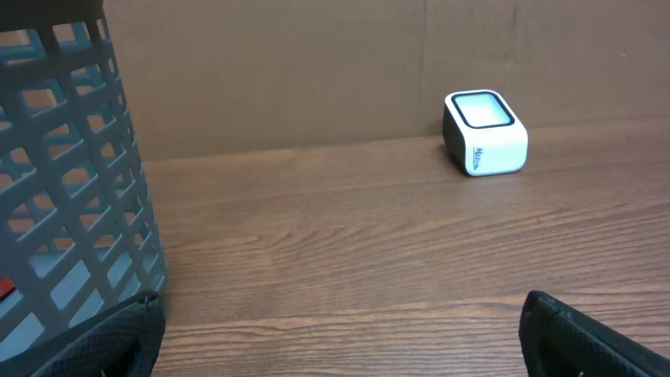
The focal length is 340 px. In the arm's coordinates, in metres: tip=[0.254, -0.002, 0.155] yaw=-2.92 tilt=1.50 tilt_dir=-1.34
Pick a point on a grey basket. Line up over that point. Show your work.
Grey basket: pixel (82, 258)
Going straight down, the gripper lands: below the picture
Offset right in the picture ≈ -0.147 m
Offset up in the picture ≈ 0.080 m
Picture right, in the arm's axes = (cos(yaw), sin(yaw)) = (cos(-2.92), sin(-2.92)) = (-0.976, -0.220)
Picture up, in the arm's axes = (-sin(yaw), cos(yaw)) = (0.220, -0.976)
Move = offset right × picture right + offset up × picture up = -0.147 × (-0.976, -0.220) + 0.080 × (0.220, -0.976) = (0.161, -0.046) m
Goal = tip + move = (0.254, -0.002) + (0.161, -0.046) = (0.415, -0.048) m
Distance to move = √(0.161² + (-0.046)²) = 0.167 m
Lined up before the move (within 0.02 m)? 0.167 ≥ 0.02, so no
